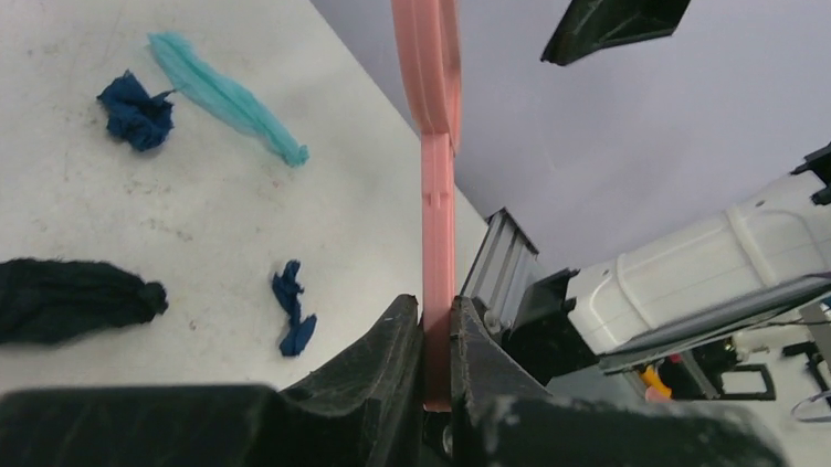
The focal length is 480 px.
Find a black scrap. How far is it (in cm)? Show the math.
Position in the image: (64, 299)
Edges: (77, 261), (77, 336)
Span in pixels = 336 − 261 = 75 px
Actual span ≈ 4.0 cm
Depth = focal length × actual span ÷ span in pixels = 480 × 4.0 ÷ 75 = 25.6 cm
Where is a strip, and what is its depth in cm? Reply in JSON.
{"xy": [224, 97], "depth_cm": 38.9}
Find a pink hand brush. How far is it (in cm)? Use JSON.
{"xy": [429, 78], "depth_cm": 10.3}
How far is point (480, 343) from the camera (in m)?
0.10
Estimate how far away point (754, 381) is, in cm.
159.9
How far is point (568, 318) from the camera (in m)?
0.40
